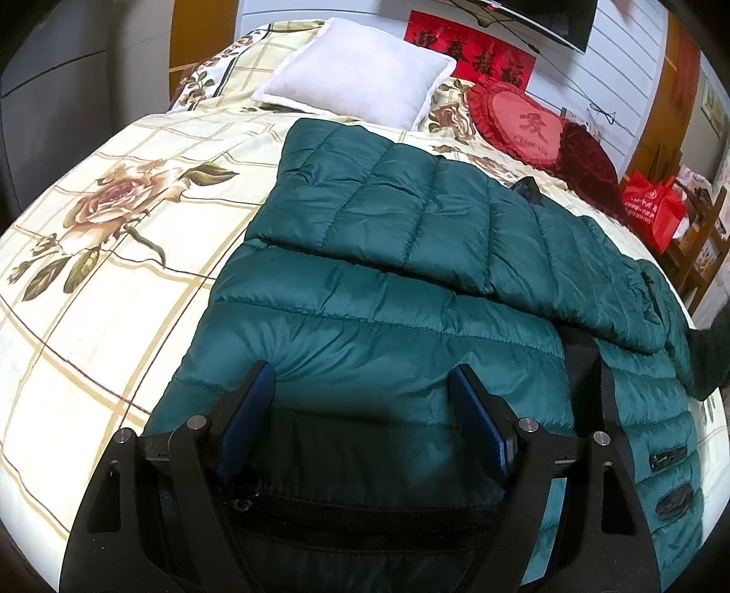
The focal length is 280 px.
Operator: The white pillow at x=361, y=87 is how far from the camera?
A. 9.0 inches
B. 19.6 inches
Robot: B.
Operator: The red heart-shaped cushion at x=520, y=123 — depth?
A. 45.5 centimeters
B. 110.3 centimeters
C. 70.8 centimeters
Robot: C.
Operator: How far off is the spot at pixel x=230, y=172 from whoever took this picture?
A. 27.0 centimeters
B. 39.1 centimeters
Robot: A.
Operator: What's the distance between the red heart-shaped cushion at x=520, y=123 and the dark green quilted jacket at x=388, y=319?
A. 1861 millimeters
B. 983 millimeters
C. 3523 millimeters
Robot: B.
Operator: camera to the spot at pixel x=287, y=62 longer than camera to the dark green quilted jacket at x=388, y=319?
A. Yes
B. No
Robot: A.
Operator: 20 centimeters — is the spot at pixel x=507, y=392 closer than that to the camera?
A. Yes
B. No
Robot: A.
